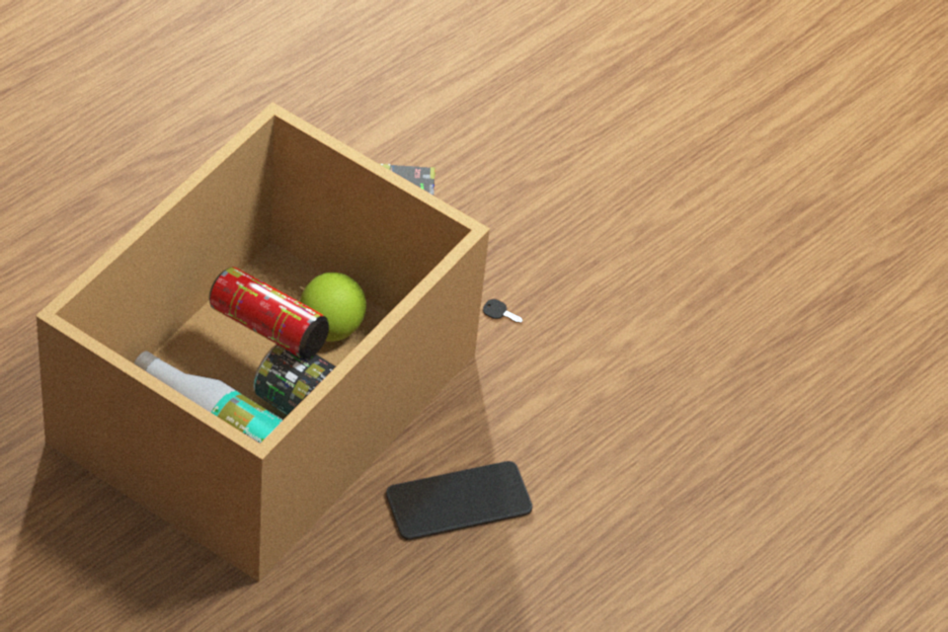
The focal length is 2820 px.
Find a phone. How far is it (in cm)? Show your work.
Location: (458, 500)
Endpoints: (393, 514), (524, 486)
Size in the image = √((524 - 393)² + (514 - 486)²) = 134 px
True size ≈ 15.1 cm
Depth = focal length · true size / size in the image = 2820 · 15.1 / 134 = 317.8 cm
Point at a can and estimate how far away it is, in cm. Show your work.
Location: (269, 312)
Endpoints: (213, 282), (324, 343)
Size in the image = √((324 - 213)² + (343 - 282)²) = 127 px
True size ≈ 14.2 cm
Depth = focal length · true size / size in the image = 2820 · 14.2 / 127 = 315.3 cm
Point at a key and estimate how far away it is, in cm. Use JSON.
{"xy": [498, 310], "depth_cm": 328.2}
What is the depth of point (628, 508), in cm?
311.9
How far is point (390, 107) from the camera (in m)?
3.483
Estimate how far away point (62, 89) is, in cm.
346.1
